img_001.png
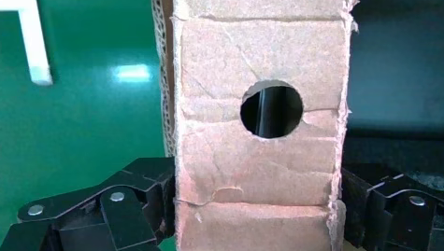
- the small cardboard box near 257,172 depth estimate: 12.5 centimeters.
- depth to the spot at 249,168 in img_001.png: 12.5 centimeters.
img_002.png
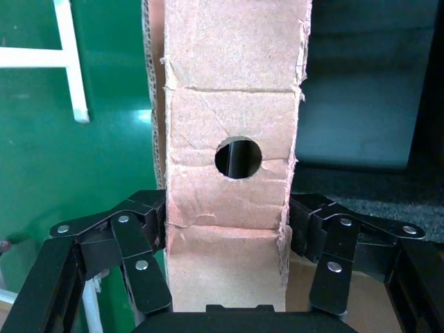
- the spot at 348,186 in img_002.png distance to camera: 36.6 centimeters.
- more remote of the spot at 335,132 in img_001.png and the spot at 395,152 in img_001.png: The spot at 395,152 in img_001.png.
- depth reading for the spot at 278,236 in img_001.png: 12.7 centimeters.
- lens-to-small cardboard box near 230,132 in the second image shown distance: 12.2 centimeters.
